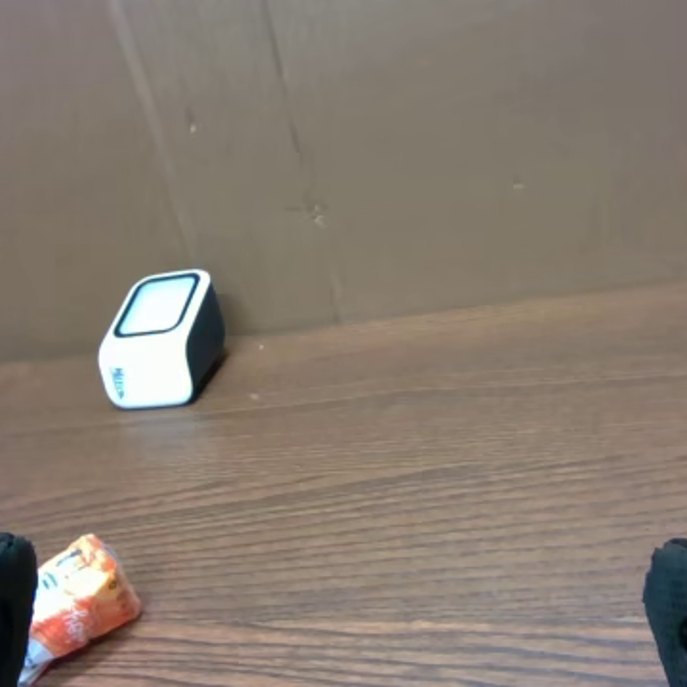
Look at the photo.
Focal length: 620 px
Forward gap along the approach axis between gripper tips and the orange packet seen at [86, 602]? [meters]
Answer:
I'd say 0.157 m.
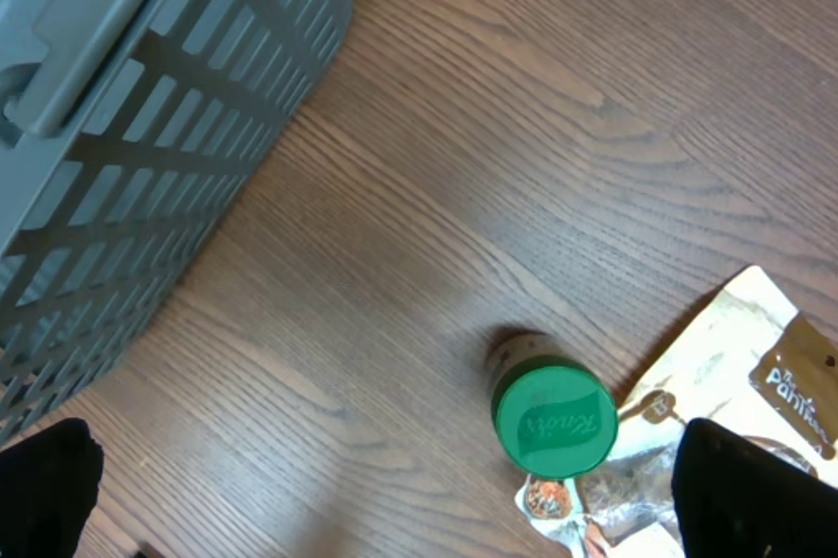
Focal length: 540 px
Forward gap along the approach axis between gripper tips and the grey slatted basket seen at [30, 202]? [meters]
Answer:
I'd say 0.064 m.
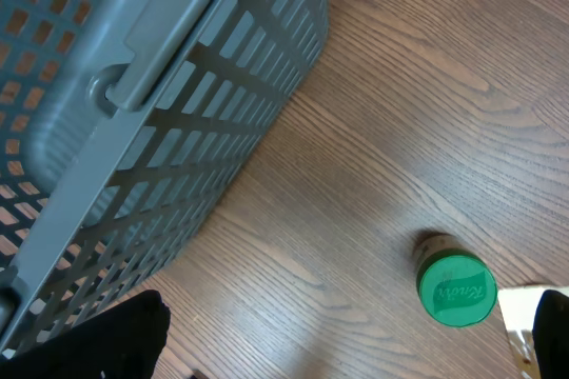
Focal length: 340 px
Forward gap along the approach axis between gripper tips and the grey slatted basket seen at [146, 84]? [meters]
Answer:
I'd say 0.070 m.
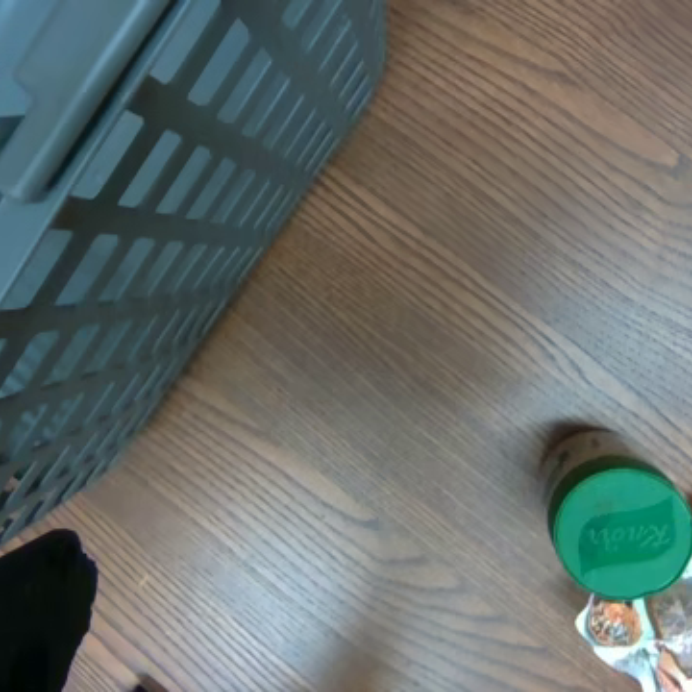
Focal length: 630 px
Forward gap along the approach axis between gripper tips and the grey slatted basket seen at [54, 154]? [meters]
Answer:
I'd say 0.070 m.
